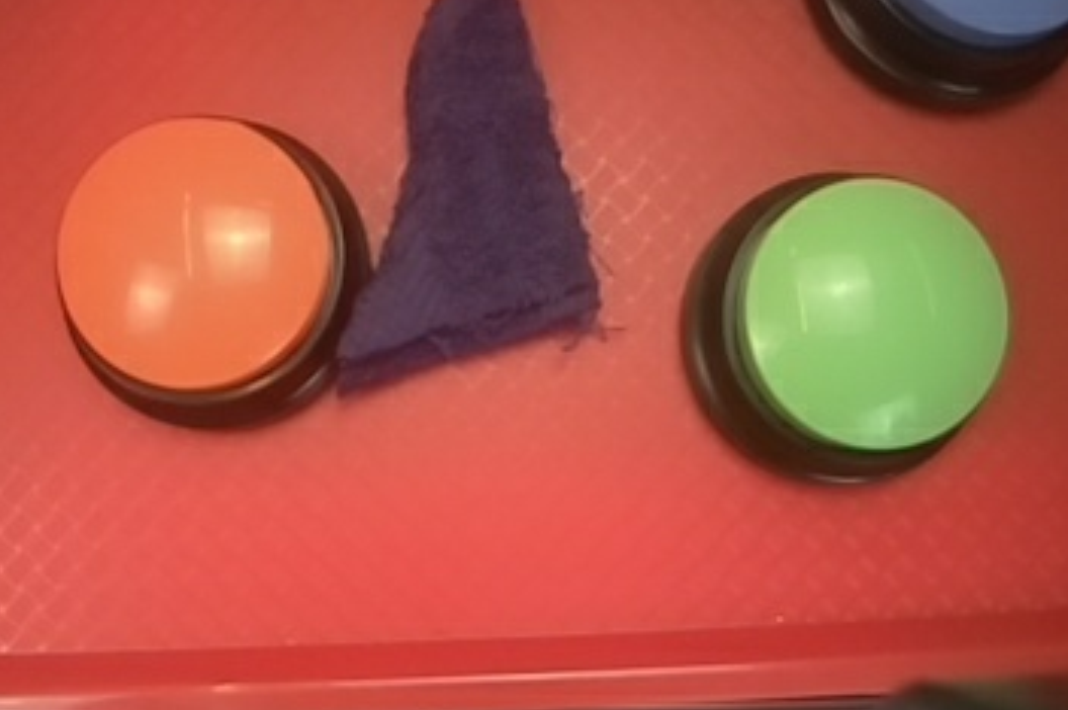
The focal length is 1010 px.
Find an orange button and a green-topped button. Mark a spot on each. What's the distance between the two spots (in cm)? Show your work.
Orange button: pixel (198, 265), depth ≈ 26.1 cm
Green-topped button: pixel (857, 323), depth ≈ 26.1 cm
Gap in the image plane ≈ 17.3 cm
Depth gap = 26.1 - 26.1 = 0.0 cm
Total distance = sqrt(gap in the image plane^2 + depth gap^2) = sqrt(17.3^2 + 0.0^2) = 17.3 cm
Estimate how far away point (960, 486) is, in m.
0.294
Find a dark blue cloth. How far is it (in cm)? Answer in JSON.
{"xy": [477, 189], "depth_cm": 28.2}
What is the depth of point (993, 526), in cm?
29.4
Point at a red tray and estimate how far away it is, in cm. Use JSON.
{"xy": [459, 629], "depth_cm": 29.1}
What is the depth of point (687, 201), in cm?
29.4
